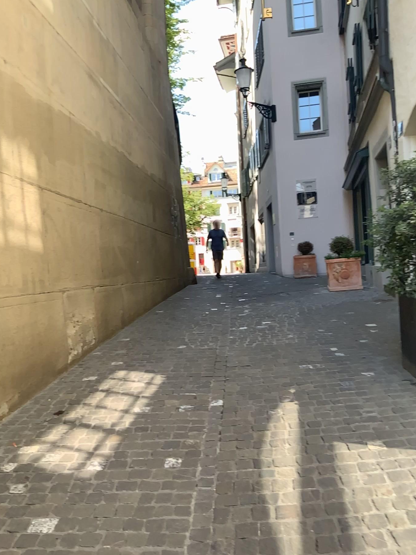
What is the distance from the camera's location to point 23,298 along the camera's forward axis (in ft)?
12.3

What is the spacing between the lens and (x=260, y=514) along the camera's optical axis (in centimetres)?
213

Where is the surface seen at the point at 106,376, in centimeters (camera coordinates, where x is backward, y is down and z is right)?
(-416, 83, -86)

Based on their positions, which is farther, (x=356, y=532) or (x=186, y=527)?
(x=186, y=527)

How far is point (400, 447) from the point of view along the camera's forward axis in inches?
101

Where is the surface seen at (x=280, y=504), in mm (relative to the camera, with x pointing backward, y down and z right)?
(-2182, 1004, 322)

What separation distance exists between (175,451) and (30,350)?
1.63 meters

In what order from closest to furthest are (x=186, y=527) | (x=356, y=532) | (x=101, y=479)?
(x=356, y=532)
(x=186, y=527)
(x=101, y=479)

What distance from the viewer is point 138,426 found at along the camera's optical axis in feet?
10.2

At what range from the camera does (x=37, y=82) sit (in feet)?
14.1

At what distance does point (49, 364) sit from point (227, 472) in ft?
7.19

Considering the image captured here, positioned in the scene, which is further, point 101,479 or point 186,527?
point 101,479

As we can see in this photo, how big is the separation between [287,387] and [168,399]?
88 cm

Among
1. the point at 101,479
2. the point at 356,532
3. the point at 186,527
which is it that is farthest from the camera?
the point at 101,479

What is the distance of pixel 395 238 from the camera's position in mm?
3463

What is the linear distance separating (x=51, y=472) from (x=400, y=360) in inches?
112

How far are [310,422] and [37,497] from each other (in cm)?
158

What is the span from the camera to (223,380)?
393 centimetres

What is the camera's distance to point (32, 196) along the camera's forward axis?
4.02 m

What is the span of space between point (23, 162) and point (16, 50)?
2.98 feet

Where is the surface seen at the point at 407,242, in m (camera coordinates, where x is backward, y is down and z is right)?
(-3.37, -0.24, 1.37)

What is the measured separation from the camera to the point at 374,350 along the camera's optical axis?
439cm
